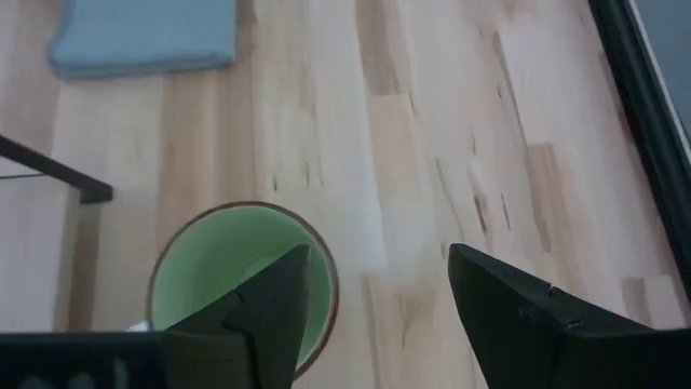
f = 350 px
### What's the camera depth reading for the spot at [262, 312]? In centimetres, please.
About 6.5cm from the camera.

### how far between the spot at [534, 75] and the spot at [140, 55]
In centimetres, please.
Best guess: 34.3cm.

### I want to know how far the spot at [102, 203] is from the camera. In centimetres, please.
I'd say 27.5cm.

### Which one's nearer, the spot at [262, 150] or the spot at [534, 357]?
The closer one is the spot at [534, 357].

### Can you tell me which is farther away, the spot at [534, 75] or the spot at [97, 267]?
I think the spot at [534, 75].

### The spot at [140, 55] is how far from the camera? In centimetres, please.
29.0cm, roughly.

### Can you estimate how far the spot at [262, 312] is from the spot at [102, 203]? In centimetres, please.
That's roughly 27.6cm.

